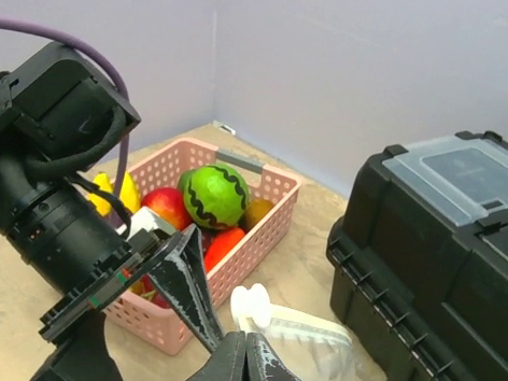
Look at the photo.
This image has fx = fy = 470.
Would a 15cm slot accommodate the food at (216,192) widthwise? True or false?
true
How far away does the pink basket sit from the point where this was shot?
Its depth is about 46.5cm.
